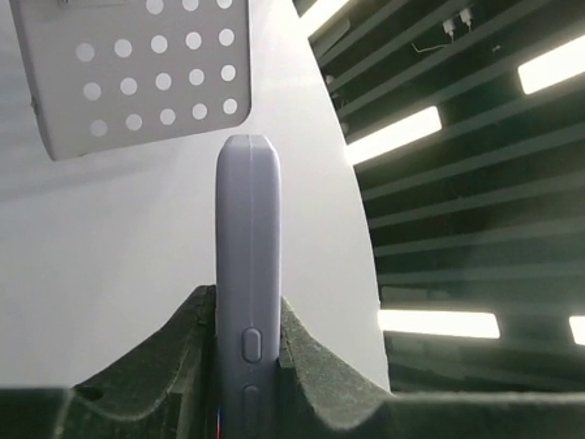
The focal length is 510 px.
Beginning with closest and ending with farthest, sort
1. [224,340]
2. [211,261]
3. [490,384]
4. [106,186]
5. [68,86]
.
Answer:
[224,340] < [68,86] < [106,186] < [211,261] < [490,384]

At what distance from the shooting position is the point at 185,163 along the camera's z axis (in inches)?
31.88

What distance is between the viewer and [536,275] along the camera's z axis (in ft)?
6.832

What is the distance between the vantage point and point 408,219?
102.22 inches

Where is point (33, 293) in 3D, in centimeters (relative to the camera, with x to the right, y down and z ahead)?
(-36.4, 10.4, 68.2)

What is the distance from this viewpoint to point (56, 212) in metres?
0.714

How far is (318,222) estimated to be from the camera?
0.900m

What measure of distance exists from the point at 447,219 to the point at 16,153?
201.5 cm

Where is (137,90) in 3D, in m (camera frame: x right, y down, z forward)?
(-0.182, -0.151, 0.590)

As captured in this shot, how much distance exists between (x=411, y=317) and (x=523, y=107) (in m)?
1.092

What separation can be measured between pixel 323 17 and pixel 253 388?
2977mm

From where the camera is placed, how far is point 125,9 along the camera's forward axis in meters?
0.554

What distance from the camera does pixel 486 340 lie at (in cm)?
234.3

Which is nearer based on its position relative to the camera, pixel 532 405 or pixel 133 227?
pixel 532 405

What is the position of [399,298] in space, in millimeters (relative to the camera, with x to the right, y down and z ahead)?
(564, 425, 2761)

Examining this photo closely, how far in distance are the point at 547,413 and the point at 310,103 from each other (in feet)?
3.028

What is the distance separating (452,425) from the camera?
0.033 m

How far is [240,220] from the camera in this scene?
0.339 feet

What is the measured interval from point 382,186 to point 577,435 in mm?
2711

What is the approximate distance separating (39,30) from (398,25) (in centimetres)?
224.6

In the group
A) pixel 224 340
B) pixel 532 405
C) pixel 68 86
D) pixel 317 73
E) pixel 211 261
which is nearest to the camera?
pixel 532 405

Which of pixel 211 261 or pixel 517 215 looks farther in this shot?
pixel 517 215

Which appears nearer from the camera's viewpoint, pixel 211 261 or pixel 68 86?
pixel 68 86
